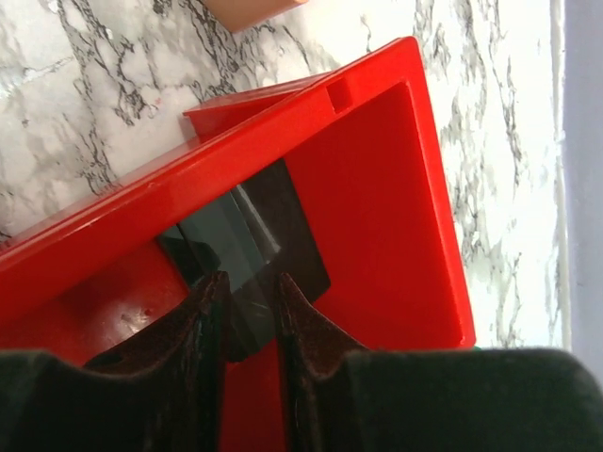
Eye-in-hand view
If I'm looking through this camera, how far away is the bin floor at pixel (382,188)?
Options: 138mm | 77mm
138mm

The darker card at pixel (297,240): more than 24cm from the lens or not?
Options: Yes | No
No

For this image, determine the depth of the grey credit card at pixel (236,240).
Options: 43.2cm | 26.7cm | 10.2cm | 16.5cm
16.5cm

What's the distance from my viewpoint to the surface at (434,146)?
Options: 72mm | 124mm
124mm

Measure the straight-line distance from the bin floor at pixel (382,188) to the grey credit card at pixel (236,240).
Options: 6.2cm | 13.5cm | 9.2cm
6.2cm

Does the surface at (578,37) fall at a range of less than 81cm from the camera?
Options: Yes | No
Yes

